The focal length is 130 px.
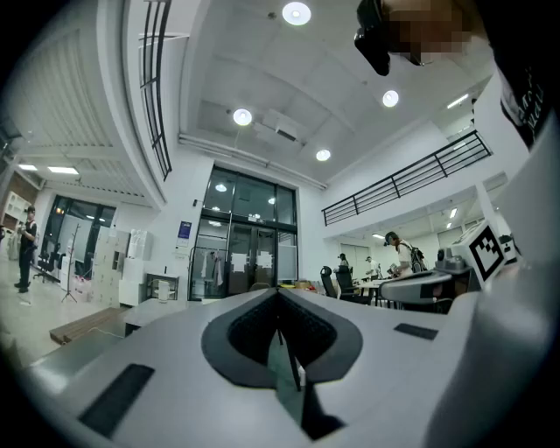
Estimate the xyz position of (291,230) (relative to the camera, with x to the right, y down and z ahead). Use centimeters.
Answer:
(54.5, 25.1, 485.4)

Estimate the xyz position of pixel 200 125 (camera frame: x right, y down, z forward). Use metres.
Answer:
(-2.759, -3.569, 3.727)

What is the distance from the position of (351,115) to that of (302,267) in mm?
5589

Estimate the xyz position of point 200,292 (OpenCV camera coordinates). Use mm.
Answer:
(-1991, 1804, 2941)

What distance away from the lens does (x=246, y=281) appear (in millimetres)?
3606

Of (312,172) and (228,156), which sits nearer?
(228,156)

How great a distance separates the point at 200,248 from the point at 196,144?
10.498 ft

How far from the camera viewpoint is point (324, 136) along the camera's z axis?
4.340 meters

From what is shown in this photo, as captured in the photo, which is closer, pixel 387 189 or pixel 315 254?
pixel 387 189

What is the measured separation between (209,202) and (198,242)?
4.166 ft

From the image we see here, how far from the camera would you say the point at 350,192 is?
461.8 centimetres

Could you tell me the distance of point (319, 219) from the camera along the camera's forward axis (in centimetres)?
539.0

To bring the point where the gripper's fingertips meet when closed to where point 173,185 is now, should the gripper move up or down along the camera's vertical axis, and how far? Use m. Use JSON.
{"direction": "up", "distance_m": 1.113}

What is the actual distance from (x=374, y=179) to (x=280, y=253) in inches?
163.69

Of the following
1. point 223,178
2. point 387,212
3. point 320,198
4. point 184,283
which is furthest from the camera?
point 320,198

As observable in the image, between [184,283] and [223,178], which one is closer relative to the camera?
[184,283]

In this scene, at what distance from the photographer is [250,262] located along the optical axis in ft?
12.602

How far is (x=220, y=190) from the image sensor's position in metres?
4.072

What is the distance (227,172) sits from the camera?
4386 mm

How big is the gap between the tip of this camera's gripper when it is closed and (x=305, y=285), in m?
4.152

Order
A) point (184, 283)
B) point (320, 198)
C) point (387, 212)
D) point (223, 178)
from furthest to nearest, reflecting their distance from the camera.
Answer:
point (320, 198) → point (223, 178) → point (387, 212) → point (184, 283)

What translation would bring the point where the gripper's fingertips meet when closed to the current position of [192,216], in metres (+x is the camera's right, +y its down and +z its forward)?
(-2.229, -0.246, 3.033)

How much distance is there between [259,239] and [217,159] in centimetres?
304.7

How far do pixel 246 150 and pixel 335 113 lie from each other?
11.204 ft

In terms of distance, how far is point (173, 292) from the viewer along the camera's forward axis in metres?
2.129

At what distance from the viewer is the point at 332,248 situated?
5.277 metres

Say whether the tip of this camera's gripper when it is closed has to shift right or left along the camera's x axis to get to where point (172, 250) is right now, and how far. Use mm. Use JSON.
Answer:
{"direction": "left", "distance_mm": 2512}
